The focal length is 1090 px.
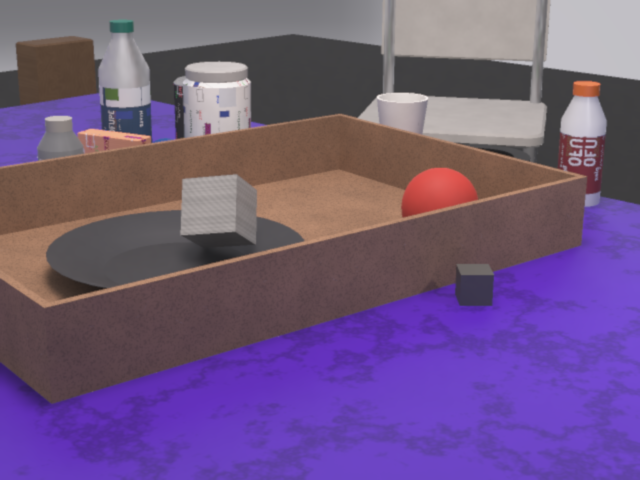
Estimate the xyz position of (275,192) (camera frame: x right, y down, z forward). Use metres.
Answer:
(-0.054, -0.058, 1.324)

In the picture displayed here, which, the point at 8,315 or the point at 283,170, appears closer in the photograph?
the point at 8,315

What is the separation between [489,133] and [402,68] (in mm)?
3774

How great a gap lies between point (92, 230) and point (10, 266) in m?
0.092

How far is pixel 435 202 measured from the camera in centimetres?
108.7

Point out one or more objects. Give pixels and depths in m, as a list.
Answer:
- cube (219, 211): 1.049 m

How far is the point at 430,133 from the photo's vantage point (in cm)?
245.7

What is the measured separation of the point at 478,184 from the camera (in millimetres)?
1238

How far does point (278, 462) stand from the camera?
2.339ft

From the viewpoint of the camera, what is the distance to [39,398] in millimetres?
799

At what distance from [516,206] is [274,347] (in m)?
0.312

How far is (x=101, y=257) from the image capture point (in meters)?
1.071

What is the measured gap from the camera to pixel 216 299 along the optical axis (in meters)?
0.861

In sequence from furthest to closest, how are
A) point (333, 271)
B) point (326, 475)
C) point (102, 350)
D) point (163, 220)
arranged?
point (163, 220)
point (333, 271)
point (102, 350)
point (326, 475)

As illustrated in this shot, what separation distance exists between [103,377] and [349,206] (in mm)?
516

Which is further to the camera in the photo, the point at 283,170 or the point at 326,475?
the point at 283,170

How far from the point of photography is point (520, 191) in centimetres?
106.7

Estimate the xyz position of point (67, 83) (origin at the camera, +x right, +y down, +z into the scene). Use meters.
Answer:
(-0.592, -0.367, 2.552)
